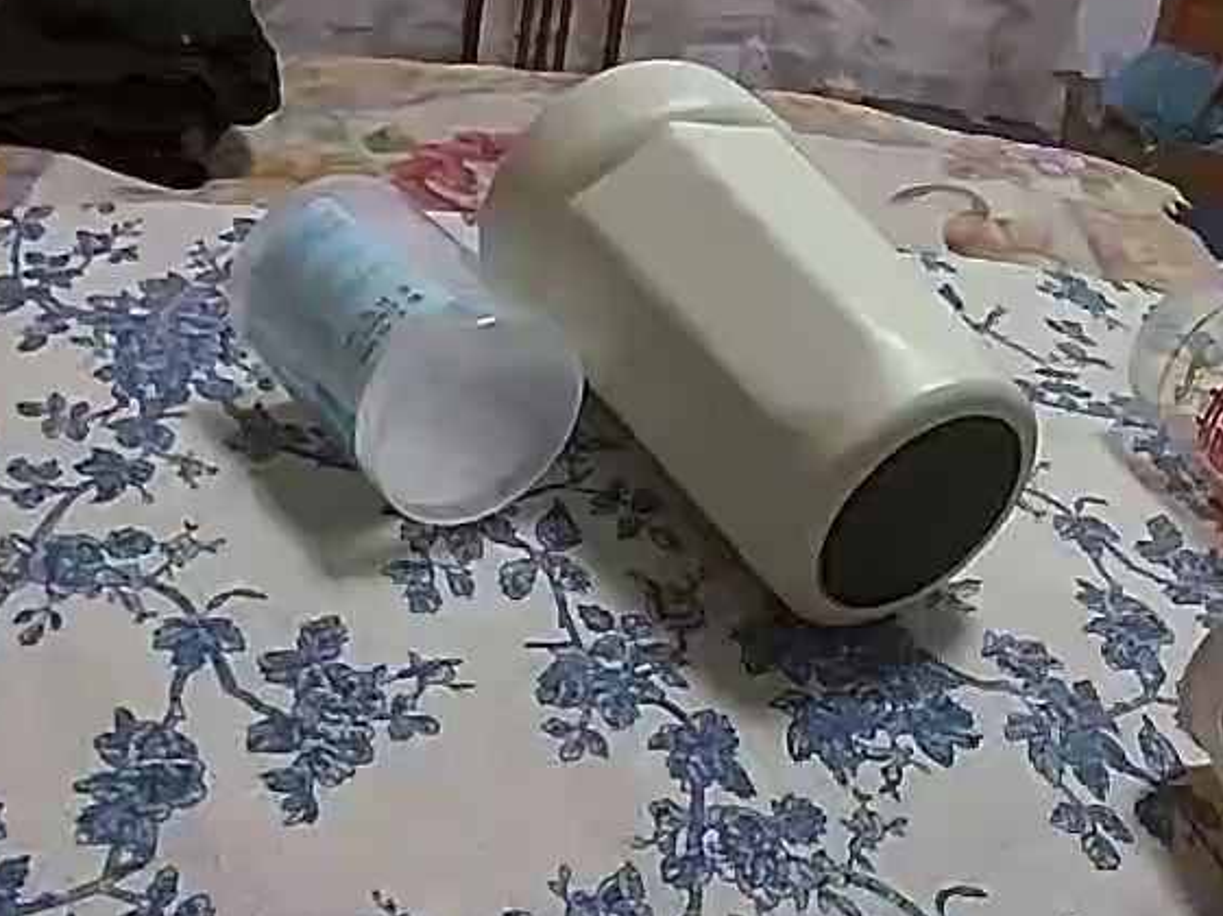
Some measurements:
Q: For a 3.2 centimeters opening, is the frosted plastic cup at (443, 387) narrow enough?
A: nope
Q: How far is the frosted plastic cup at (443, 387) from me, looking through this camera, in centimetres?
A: 28.5
